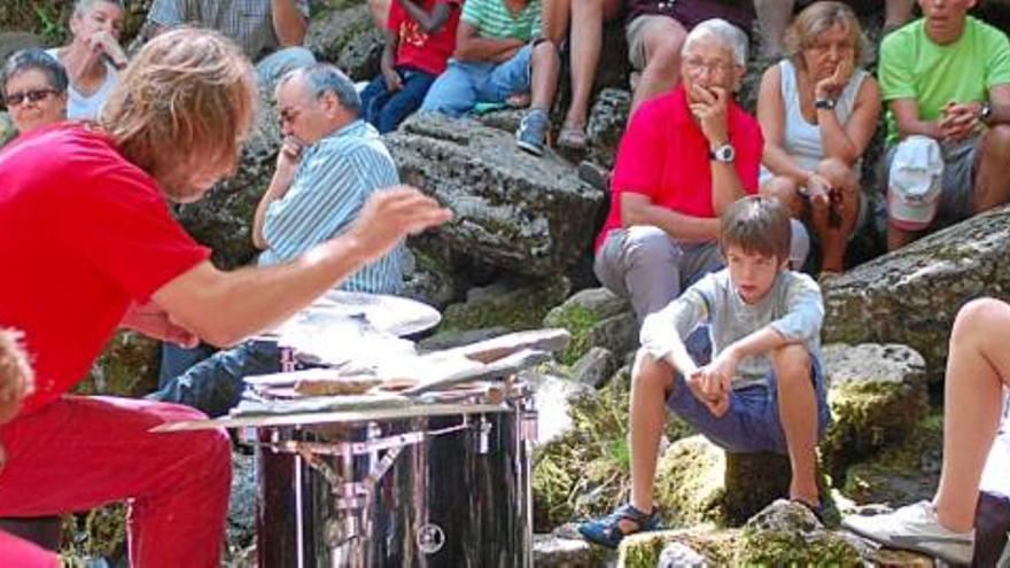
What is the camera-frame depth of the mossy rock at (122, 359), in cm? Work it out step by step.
Edge pixels: (75, 387), (155, 387)
Real size across the view ~ 33.6 cm
Apparent size = 155 - 75 = 80 px
Focal length ~ 3000 px
Depth = focal length * real size / apparent size = 3000 * 33.6 / 80 = 1260.0 cm
